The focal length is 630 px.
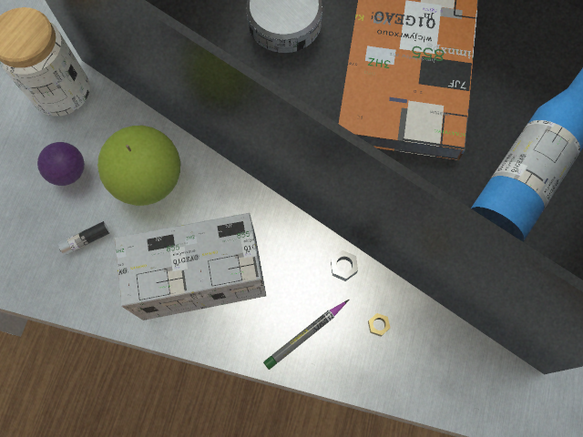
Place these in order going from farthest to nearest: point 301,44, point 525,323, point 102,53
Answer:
1. point 301,44
2. point 102,53
3. point 525,323

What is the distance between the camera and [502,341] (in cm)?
60.0

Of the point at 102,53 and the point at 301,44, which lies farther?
the point at 301,44

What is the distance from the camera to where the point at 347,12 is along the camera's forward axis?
2.402 feet

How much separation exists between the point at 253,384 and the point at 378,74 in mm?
776

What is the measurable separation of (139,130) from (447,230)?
321 mm

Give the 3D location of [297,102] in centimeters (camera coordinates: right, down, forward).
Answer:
(0.4, -8.4, 45.3)

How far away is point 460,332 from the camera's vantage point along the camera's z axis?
0.616 meters

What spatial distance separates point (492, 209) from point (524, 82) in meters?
0.193

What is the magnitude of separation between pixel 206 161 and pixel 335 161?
9.03 inches

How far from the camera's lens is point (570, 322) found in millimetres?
459

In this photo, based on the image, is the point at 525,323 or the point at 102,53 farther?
the point at 102,53

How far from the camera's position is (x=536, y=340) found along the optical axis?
21.18 inches

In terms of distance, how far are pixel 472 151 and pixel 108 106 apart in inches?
15.91

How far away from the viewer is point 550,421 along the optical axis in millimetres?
588

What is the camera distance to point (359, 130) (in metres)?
0.654

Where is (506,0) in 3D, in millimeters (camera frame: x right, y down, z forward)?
(253, -258, 733)

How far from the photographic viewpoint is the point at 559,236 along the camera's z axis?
64.2 centimetres

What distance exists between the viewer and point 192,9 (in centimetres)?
73.7

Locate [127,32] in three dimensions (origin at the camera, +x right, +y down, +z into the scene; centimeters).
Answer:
(-14.1, -16.1, 54.5)

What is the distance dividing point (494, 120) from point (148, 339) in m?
0.435

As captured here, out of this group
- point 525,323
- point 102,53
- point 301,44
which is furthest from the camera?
point 301,44
